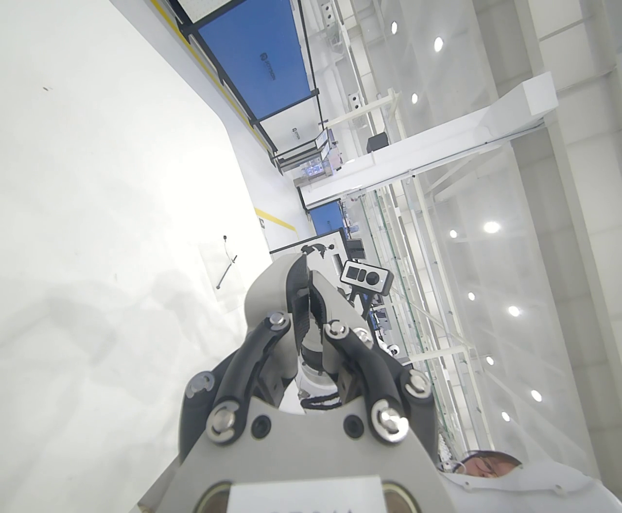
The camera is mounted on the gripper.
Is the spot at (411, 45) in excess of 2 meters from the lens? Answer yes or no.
Yes.
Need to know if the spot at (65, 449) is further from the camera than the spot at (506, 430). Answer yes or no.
No.
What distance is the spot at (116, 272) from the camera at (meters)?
0.21 meters.
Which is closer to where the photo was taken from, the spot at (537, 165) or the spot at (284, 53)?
The spot at (284, 53).
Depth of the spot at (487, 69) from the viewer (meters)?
2.84 meters.
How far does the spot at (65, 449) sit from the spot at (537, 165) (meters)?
4.20 meters.
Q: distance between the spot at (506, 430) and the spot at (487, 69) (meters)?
5.68 meters.
